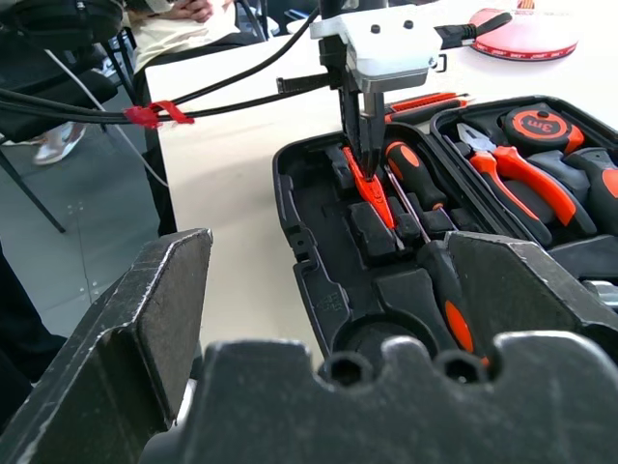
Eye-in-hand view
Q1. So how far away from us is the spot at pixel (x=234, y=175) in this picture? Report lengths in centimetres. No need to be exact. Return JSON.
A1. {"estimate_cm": 35}

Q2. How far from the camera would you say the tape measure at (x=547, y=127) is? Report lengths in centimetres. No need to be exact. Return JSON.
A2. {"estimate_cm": 33}

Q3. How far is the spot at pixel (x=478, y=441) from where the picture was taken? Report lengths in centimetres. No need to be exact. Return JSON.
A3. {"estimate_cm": 4}

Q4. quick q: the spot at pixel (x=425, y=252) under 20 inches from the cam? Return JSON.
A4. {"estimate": true}

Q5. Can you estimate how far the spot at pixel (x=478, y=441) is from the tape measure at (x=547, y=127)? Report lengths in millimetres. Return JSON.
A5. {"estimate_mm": 360}

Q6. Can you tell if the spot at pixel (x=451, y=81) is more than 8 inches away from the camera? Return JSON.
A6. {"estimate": true}

